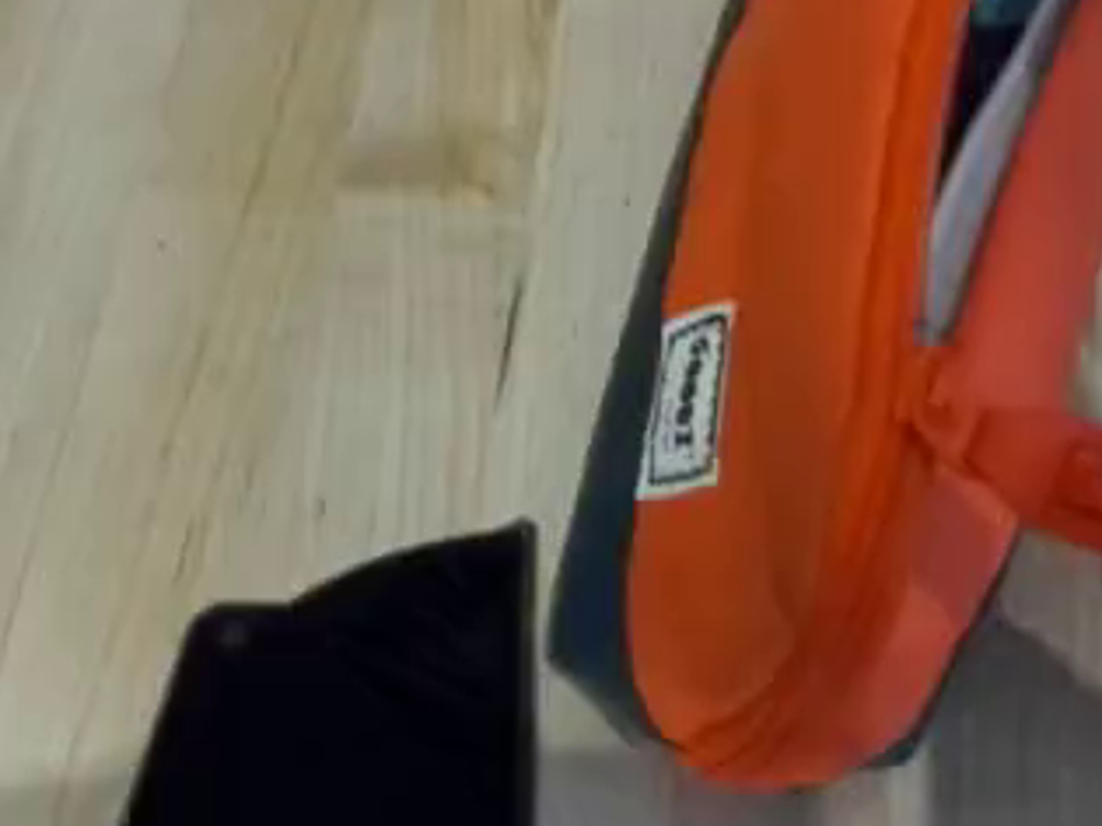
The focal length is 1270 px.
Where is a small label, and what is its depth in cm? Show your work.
Pixel: (690, 397)
Edges: (675, 493), (704, 307)
Apparent size = sqrt((704 - 675)^2 + (493 - 307)^2) = 188 px
True size ≈ 3.6 cm
Distance from the camera = focal length * true size / apparent size = 1270 * 3.6 / 188 = 24.3 cm
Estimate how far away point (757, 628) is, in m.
0.206
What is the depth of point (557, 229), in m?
0.301
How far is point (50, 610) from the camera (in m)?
0.265
